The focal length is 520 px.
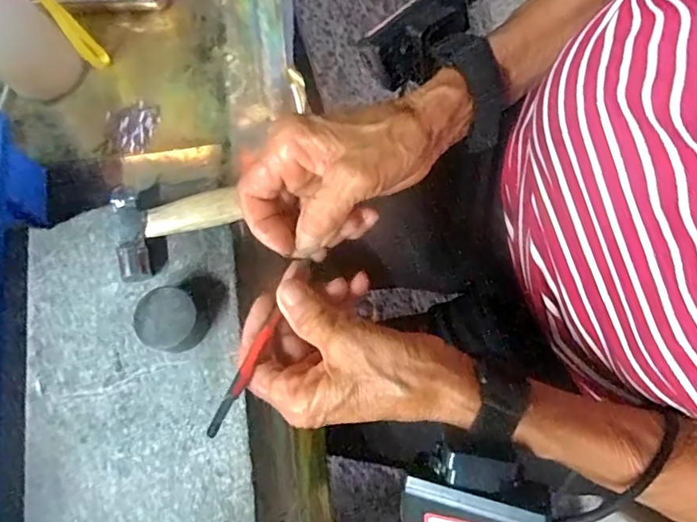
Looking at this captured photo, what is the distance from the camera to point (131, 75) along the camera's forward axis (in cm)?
46.2

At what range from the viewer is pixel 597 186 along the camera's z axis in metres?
0.267

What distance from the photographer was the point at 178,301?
31.8cm

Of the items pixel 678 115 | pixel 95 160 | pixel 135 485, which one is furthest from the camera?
pixel 95 160

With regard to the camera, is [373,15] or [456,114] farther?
[373,15]

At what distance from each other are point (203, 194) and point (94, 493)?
0.622 ft

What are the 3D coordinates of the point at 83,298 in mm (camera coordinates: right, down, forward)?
(-168, 25, 350)

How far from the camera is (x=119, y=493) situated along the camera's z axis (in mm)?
315

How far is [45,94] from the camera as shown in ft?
1.479

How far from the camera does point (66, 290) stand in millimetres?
353

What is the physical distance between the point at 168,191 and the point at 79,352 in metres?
0.116

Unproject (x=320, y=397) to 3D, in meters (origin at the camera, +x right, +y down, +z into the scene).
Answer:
(-0.013, 0.066, 0.252)

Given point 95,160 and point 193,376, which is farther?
point 95,160

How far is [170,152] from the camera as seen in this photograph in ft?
1.420

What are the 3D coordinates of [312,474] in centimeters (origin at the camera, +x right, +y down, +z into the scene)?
(-2.5, 15.6, 37.9)

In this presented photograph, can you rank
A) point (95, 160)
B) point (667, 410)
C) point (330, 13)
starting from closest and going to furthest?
1. point (667, 410)
2. point (95, 160)
3. point (330, 13)

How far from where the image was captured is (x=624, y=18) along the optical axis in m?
0.246

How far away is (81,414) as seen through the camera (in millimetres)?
329

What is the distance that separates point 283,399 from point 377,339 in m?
0.056

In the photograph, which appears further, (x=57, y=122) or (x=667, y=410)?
(x=57, y=122)

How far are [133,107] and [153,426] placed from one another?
0.266 meters

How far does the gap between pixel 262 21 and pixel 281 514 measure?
1.332ft

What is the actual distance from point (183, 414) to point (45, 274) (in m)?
0.132
